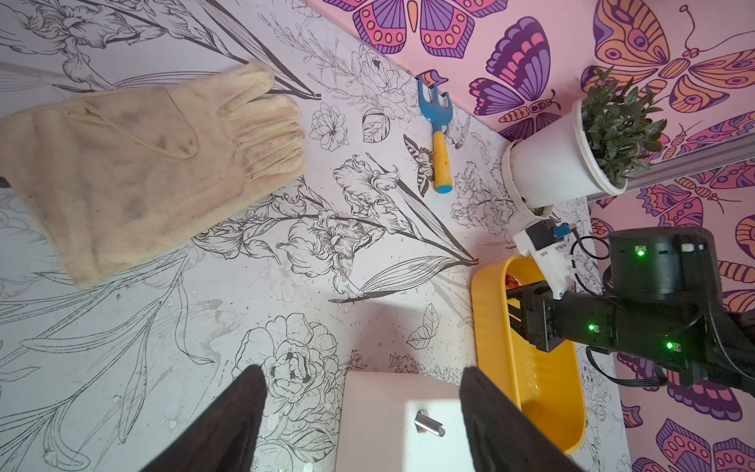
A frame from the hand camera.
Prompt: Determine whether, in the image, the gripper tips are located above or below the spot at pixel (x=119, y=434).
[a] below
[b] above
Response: b

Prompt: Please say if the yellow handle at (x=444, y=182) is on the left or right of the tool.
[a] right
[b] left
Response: a

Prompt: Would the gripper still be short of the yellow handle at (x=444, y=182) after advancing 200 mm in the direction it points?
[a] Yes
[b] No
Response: a

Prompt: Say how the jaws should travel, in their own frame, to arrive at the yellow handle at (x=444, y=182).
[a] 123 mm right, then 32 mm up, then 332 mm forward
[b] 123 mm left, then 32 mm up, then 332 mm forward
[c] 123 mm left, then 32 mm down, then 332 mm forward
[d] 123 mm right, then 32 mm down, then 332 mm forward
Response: d

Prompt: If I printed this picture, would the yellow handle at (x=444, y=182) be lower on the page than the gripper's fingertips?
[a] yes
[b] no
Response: b

